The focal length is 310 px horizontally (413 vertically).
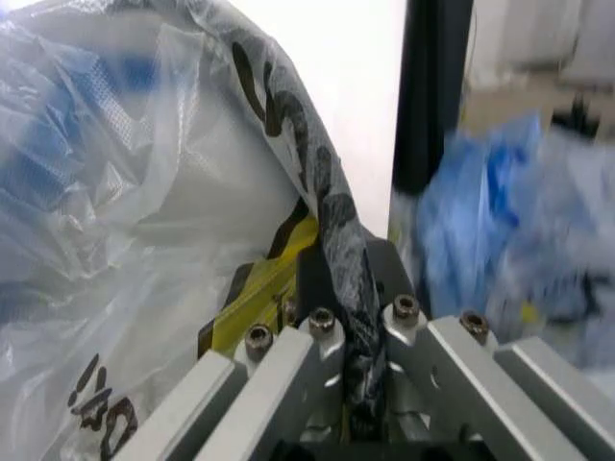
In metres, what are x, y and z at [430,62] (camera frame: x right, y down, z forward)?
(0.284, -0.286, 0.690)

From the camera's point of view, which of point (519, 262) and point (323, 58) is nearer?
point (323, 58)

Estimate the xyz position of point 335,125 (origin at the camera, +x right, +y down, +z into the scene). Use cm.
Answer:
(4.1, -10.4, 39.9)

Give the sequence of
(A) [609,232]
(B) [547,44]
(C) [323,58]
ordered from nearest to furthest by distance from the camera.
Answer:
(C) [323,58] < (A) [609,232] < (B) [547,44]

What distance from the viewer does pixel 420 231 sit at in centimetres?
69.7

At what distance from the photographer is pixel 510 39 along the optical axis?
2459mm

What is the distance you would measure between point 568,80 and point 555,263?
253.7 centimetres

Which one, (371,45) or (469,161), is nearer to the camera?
(371,45)

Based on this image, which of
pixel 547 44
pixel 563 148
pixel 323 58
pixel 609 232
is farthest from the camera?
pixel 547 44

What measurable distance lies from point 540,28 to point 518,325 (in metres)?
2.787

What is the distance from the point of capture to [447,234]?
0.647 metres

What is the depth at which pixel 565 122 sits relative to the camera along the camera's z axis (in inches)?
51.93

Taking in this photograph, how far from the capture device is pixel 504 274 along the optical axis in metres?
0.574

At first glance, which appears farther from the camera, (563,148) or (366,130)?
(563,148)

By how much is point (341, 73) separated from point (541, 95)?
241.3cm

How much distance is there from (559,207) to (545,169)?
0.084 m

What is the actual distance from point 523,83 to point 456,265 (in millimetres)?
2376

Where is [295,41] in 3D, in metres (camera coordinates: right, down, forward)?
(-0.009, -0.161, 0.348)

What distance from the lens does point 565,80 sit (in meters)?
2.306

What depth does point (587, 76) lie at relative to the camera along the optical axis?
216.5 centimetres

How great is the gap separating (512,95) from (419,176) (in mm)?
1923

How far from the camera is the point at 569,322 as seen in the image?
44.4 centimetres

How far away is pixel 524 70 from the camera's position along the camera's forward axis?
100.87 inches
